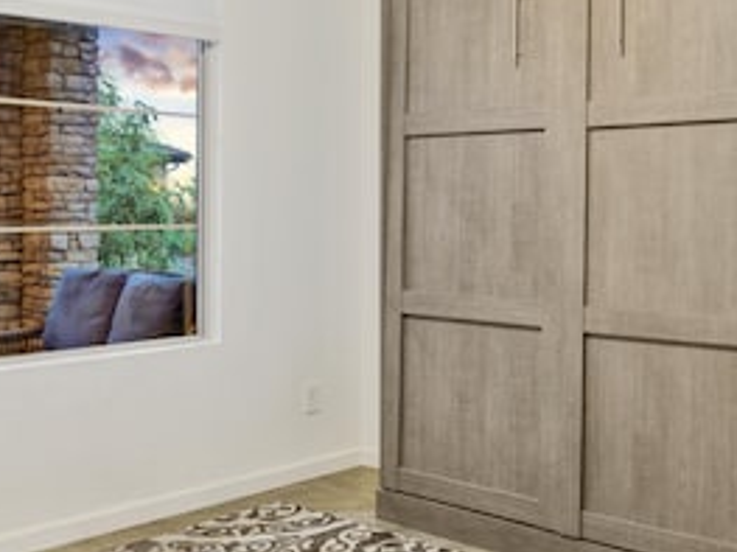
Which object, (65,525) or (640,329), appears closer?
(640,329)

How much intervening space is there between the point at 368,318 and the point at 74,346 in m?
1.36

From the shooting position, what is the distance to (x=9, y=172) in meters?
3.80

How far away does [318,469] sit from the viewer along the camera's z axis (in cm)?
471

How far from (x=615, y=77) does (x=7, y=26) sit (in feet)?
6.89

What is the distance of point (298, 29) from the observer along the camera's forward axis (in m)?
4.54

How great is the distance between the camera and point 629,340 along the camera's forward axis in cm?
319

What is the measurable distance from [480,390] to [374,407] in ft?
4.30

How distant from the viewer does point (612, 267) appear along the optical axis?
3.22 m

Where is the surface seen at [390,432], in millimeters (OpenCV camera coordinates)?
(94, 571, 3958)

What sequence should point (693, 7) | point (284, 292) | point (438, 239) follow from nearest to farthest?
point (693, 7)
point (438, 239)
point (284, 292)

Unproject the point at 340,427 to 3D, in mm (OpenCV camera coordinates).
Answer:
(-110, 666, 4824)

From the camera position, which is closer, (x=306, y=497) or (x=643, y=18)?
(x=643, y=18)

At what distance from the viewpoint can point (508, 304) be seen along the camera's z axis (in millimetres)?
3517

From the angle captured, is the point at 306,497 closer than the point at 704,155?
No

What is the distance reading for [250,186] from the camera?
4.40 meters

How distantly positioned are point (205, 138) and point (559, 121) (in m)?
1.62

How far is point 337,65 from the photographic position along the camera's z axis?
4699 mm

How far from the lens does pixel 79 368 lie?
395 centimetres

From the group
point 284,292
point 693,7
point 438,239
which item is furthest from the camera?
point 284,292

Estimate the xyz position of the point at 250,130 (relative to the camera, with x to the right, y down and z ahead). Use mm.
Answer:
(-479, -610, 4381)

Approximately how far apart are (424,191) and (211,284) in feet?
3.46

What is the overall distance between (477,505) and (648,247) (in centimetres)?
111
